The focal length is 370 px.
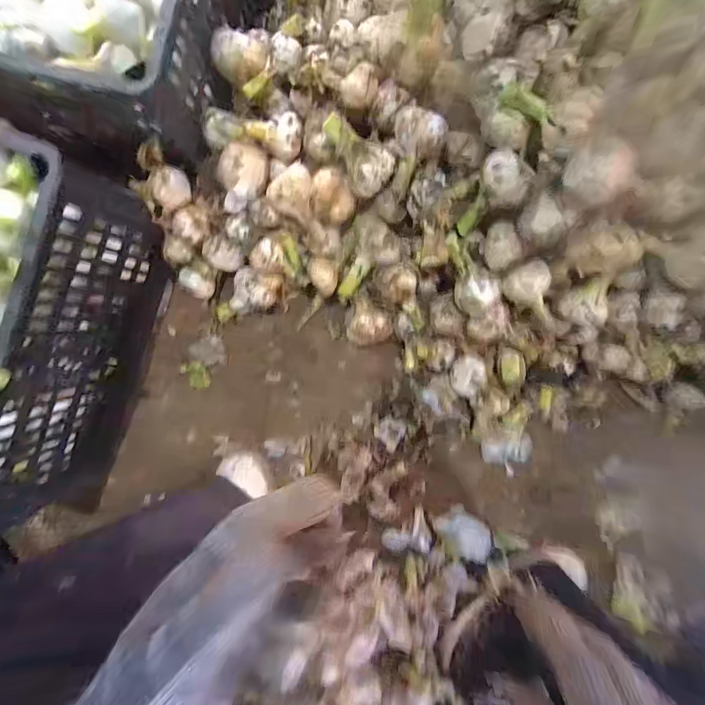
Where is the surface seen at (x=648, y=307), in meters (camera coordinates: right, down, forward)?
(0.331, -0.051, 0.413)

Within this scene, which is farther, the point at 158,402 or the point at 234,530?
the point at 158,402

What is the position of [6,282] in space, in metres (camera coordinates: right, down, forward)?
(-0.319, -0.065, 0.340)

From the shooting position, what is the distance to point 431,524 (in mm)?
552

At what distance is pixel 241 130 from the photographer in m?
0.410

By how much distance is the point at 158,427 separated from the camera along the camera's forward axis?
586mm

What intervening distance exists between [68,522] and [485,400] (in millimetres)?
647

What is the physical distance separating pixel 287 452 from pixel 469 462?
27.3 cm

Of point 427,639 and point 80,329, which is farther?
point 427,639

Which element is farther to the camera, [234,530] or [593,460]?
[593,460]

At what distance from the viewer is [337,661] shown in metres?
0.509

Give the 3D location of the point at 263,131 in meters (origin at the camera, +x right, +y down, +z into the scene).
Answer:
(-0.101, -0.252, 0.419)

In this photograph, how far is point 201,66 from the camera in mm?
414

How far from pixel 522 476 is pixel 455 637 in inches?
9.26

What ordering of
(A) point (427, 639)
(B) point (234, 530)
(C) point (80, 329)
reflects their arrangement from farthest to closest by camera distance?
(A) point (427, 639) → (C) point (80, 329) → (B) point (234, 530)

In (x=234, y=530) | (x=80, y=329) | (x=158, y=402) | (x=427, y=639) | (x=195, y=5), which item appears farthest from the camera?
(x=158, y=402)

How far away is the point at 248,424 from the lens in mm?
572

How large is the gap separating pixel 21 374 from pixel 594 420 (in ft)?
2.352

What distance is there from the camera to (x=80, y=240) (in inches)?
15.60

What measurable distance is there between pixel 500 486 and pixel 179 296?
1.836ft

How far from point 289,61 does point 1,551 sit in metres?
0.661

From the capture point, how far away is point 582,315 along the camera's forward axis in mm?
409

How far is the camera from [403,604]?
52.4cm
